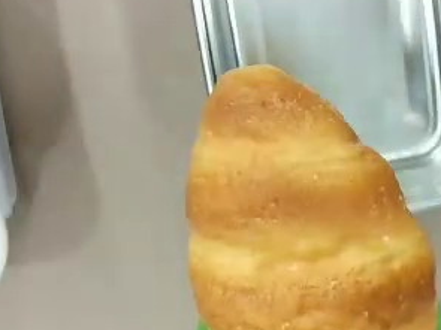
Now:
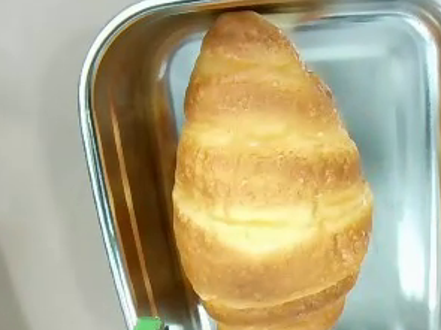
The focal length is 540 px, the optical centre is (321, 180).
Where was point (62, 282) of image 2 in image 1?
[121, 89]
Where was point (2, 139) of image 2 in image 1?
out of view
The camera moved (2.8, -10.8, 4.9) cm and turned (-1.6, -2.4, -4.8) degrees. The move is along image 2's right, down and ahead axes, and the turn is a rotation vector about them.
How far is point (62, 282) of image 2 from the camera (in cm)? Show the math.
Same point in image 1: (121, 89)
Lens distortion: too large to triangulate
Depth by eye ≈ 21.8 cm
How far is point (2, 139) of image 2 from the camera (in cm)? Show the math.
Same point in image 1: out of view, so can't triangulate
Depth by eye ≈ 19.5 cm
